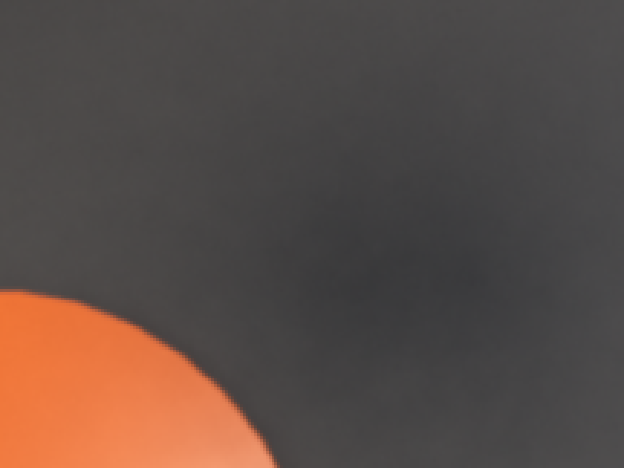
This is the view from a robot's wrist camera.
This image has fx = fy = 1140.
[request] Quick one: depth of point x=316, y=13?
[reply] ~6.5 inches
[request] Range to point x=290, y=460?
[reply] ~6.0 inches
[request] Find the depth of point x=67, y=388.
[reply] ~6.0 inches
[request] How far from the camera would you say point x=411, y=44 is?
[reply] ~6.4 inches
